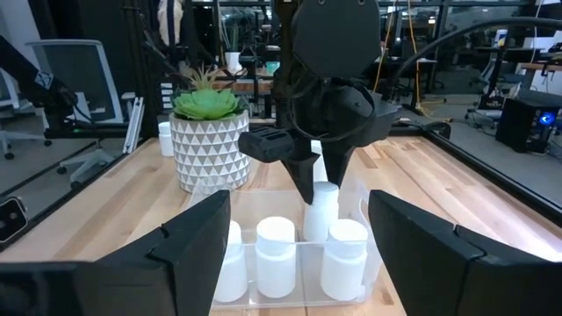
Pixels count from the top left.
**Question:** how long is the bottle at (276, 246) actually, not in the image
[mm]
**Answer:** approximately 76 millimetres

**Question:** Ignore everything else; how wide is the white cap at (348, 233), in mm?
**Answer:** approximately 32 millimetres

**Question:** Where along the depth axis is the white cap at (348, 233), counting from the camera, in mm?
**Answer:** approximately 254 millimetres

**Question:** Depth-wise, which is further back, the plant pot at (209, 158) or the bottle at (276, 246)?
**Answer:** the plant pot

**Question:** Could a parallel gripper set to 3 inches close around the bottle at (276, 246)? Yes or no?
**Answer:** yes

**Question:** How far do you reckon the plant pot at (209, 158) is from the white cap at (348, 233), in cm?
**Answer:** approximately 26.5 centimetres

